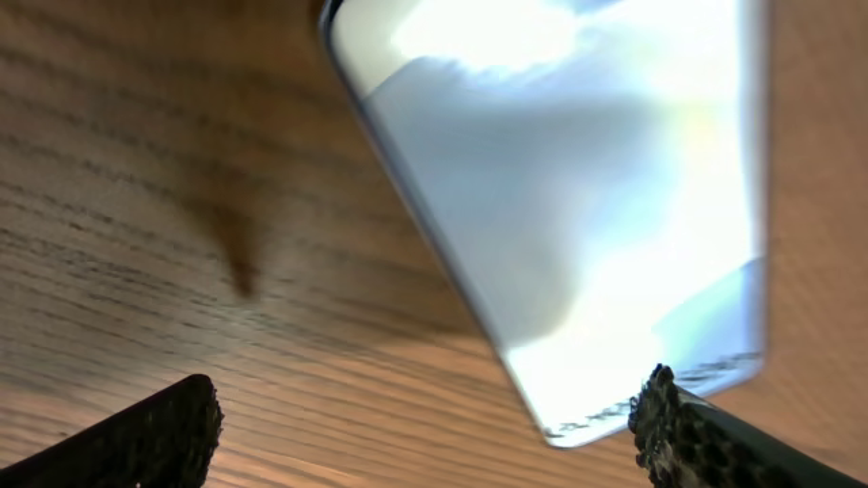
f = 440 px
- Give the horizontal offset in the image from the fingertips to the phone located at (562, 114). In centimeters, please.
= 2.9 right
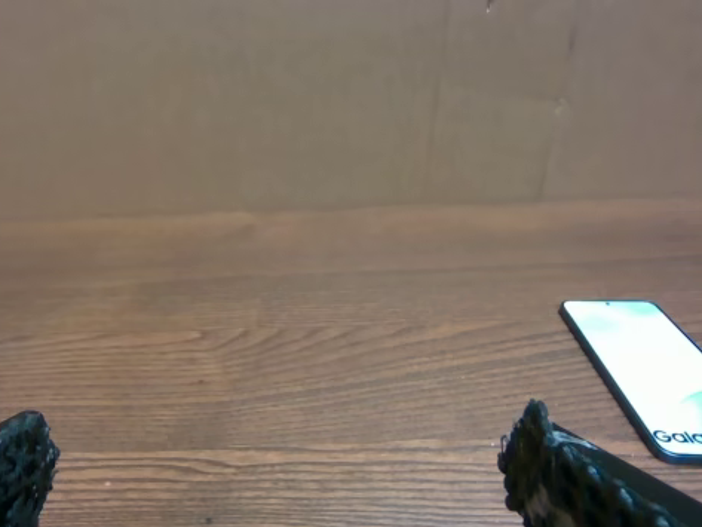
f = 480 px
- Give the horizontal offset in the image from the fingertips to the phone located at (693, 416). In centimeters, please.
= 25.1 right
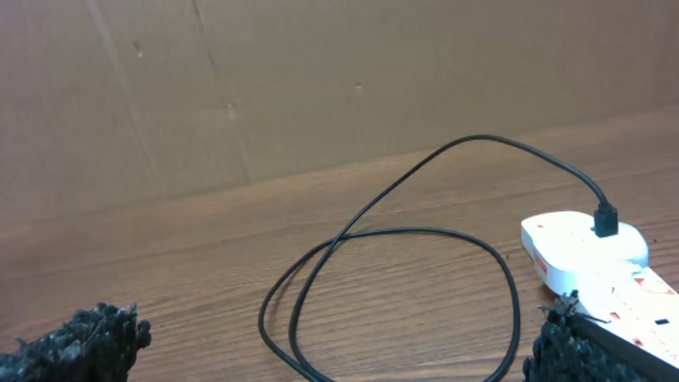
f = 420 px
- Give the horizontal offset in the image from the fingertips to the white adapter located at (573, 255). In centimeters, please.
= 16.2 right
